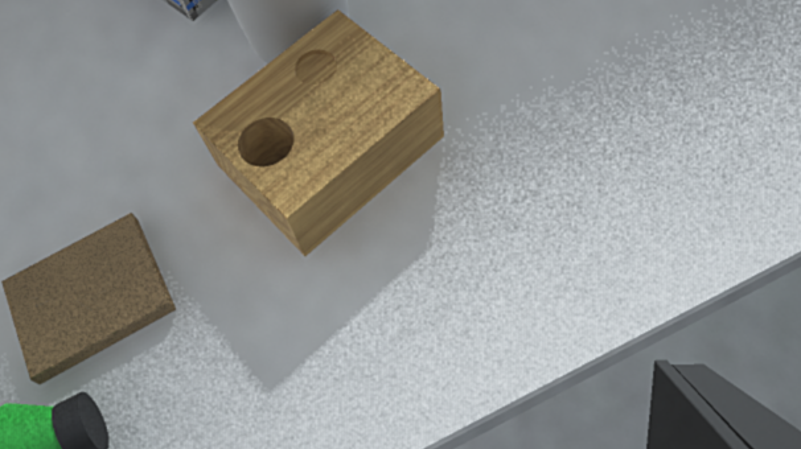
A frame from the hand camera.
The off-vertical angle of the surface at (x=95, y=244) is 90 deg.
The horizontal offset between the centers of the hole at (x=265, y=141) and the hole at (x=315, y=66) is 5.3 centimeters.
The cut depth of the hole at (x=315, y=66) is 0.4 centimeters.
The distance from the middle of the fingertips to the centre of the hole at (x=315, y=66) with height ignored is 23.8 centimeters.
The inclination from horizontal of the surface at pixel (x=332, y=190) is 89 deg.
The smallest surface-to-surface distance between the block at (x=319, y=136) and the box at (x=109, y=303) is 5.5 centimeters.
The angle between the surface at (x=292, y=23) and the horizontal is 87 deg.
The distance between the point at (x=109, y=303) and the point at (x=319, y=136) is 14.3 centimeters.
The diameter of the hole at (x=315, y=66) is 2.4 centimeters.
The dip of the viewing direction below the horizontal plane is 64 deg.
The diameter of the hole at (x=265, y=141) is 3.0 centimeters.
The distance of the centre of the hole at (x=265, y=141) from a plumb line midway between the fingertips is 20.0 centimeters.
